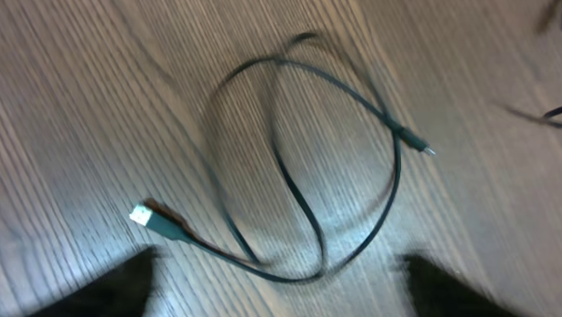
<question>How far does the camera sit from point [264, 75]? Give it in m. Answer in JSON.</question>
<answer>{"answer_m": 0.241}</answer>
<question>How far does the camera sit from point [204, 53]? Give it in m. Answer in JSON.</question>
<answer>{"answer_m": 0.238}</answer>
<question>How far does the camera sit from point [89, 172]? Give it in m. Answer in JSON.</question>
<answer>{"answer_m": 0.232}</answer>
